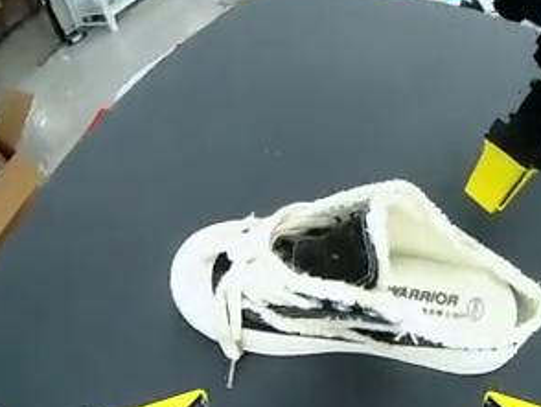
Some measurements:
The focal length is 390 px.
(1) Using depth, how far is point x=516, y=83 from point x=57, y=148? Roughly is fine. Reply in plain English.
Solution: 2.01 m
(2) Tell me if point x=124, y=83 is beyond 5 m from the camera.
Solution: No.
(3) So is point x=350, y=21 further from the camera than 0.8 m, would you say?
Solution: No.
